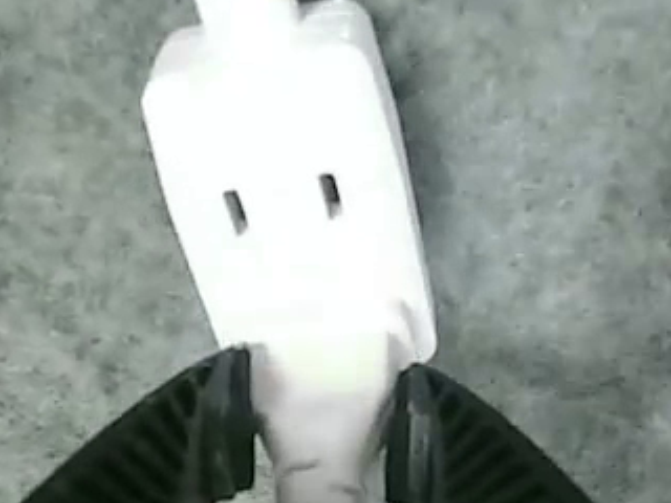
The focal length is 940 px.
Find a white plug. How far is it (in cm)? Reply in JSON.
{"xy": [275, 133], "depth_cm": 10.9}
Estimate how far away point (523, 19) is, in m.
0.12
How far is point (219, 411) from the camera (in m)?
0.11
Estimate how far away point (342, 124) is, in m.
0.11
